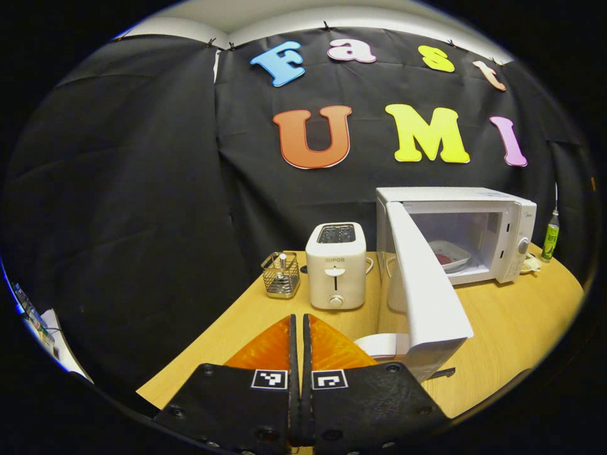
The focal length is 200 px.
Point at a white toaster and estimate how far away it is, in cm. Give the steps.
Position in the image: (336, 244)
Opposite edges: (307, 267), (366, 265)
Size in the image = √((366 - 307)² + (267 - 265)²) = 59 px
Real size ≈ 11.3 cm
Distance from the camera = focal length · real size / size in the image = 200 · 11.3 / 59 = 38.3 cm
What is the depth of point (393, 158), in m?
0.657
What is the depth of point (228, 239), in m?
0.772
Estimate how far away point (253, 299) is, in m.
0.467
